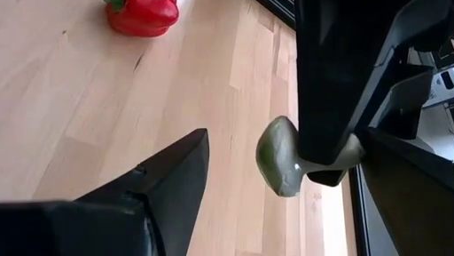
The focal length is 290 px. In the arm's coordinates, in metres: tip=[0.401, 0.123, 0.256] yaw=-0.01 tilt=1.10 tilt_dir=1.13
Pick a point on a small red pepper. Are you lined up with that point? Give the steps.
Small red pepper: pixel (142, 11)
Spot straight below the gripper: (282, 145)
Error right in the image ≈ -0.027 m
Error up in the image ≈ 0.240 m
Image right, in the arm's axes = (cos(yaw), sin(yaw)) = (cos(-0.01), sin(-0.01)) = (1.000, -0.010)
Image up, in the arm's axes = (-sin(yaw), cos(yaw)) = (0.010, 1.000)
Move = error right · image right + error up · image up = -0.027 · (1.000, -0.010) + 0.240 · (0.010, 1.000) = (-0.025, 0.240) m
Goal = tip + move = (0.401, 0.123) + (-0.025, 0.240) = (0.376, 0.363) m
Length of the move = √((-0.025)² + 0.240²) = 0.241 m
Lined up (within 0.02 m)? 0.241 ≥ 0.02, so no
